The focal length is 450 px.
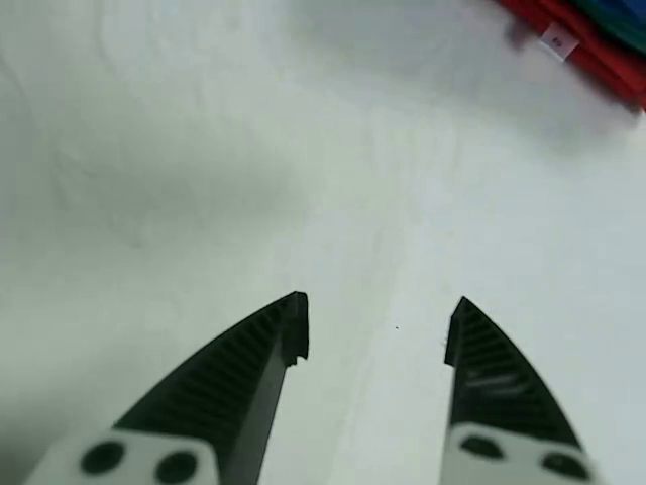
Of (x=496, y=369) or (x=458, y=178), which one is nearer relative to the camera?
(x=496, y=369)

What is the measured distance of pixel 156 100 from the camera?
0.173 m

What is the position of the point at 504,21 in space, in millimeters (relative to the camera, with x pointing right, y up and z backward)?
(78, 101, -208)

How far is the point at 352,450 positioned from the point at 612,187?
0.175 meters

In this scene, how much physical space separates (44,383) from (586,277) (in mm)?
236

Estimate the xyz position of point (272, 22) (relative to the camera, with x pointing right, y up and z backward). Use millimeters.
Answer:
(-25, 88, -183)

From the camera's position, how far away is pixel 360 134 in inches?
7.58

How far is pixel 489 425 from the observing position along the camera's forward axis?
0.270 feet

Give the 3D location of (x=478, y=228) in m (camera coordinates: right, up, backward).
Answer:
(0.066, 0.006, -0.207)

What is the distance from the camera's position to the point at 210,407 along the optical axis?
8.8 cm

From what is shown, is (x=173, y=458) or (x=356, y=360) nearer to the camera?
(x=173, y=458)

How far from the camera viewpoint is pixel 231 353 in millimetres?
105

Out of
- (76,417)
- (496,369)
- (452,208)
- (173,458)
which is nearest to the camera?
(173,458)

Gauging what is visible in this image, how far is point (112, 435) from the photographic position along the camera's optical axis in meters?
0.077

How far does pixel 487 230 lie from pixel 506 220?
11mm

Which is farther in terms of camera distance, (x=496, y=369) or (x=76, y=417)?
(x=76, y=417)

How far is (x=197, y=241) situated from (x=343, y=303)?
0.065 metres

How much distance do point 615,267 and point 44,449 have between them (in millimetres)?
259

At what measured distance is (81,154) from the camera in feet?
0.550

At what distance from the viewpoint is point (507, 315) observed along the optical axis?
0.211m

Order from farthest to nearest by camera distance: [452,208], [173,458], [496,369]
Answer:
1. [452,208]
2. [496,369]
3. [173,458]

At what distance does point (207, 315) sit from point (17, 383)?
0.070 metres

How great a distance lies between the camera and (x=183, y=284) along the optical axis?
177 mm
